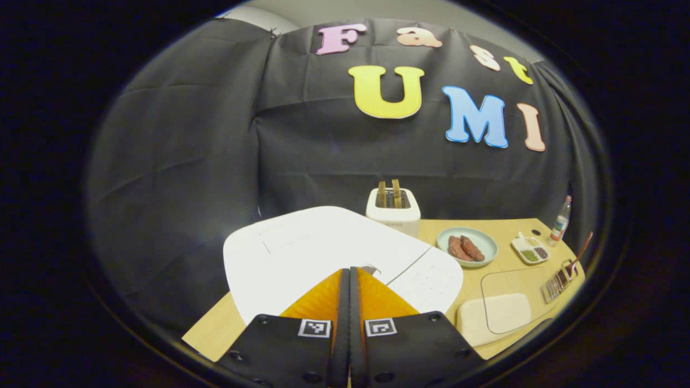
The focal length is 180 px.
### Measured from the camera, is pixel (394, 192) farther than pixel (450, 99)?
No.

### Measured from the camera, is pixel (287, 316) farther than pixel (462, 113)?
No.

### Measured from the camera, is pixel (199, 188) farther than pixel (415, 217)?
Yes.

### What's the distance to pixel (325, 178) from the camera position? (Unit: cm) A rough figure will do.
Approx. 80 cm.

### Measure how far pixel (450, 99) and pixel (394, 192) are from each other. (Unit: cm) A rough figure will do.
Approx. 59 cm.

